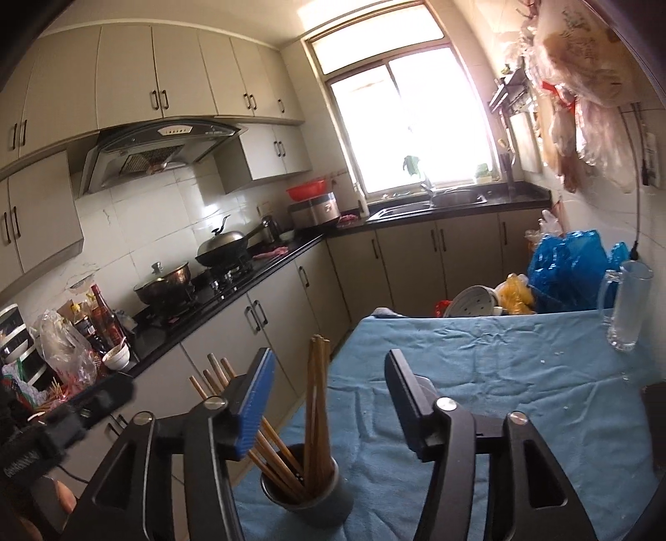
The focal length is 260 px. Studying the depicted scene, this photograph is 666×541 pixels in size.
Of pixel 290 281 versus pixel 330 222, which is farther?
pixel 330 222

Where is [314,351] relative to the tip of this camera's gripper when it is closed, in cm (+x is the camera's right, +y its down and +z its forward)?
(-1.3, 1.8, 8.5)

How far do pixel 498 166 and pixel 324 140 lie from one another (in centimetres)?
138.2

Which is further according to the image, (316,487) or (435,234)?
(435,234)

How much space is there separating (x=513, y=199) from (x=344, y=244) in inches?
42.70

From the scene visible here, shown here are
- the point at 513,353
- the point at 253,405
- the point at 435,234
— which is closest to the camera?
the point at 253,405

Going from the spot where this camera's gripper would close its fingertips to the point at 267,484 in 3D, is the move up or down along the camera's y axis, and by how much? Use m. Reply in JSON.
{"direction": "down", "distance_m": 0.167}

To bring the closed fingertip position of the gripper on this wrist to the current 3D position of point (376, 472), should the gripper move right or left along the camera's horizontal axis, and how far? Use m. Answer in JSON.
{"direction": "right", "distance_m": 0.062}

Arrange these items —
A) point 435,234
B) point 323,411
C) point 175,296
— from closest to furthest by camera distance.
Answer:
point 323,411, point 175,296, point 435,234

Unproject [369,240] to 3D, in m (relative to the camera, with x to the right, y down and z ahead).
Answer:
(0.249, -0.287, 1.528)

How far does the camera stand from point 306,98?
5.685 feet

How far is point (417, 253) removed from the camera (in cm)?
142.4

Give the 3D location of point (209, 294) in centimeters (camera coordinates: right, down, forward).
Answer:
(-56.3, 3.1, 112.0)

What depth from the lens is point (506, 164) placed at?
4.115 feet

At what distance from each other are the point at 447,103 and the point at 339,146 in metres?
0.949

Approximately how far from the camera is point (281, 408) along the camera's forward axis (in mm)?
1226

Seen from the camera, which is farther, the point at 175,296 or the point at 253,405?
the point at 175,296

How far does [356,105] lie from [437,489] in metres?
2.283

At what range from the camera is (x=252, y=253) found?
5.379ft

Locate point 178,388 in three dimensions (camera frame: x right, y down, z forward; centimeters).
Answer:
(-54.4, 36.6, 76.5)

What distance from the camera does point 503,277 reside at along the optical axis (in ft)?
3.980

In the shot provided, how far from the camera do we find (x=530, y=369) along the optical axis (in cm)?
31.1

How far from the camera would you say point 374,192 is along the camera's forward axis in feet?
6.586

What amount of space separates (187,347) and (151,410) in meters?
0.282

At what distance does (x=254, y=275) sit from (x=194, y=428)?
116.9cm

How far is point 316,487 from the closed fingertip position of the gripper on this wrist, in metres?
0.195

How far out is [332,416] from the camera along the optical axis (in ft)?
1.262
